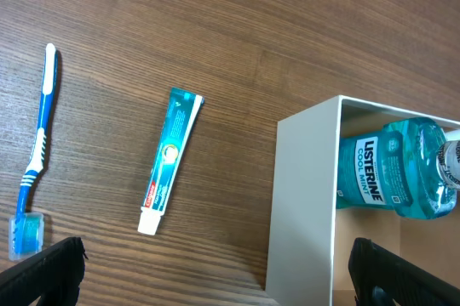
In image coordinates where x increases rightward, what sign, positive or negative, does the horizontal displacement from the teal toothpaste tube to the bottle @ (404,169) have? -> positive
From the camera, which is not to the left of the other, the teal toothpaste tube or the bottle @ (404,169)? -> the bottle
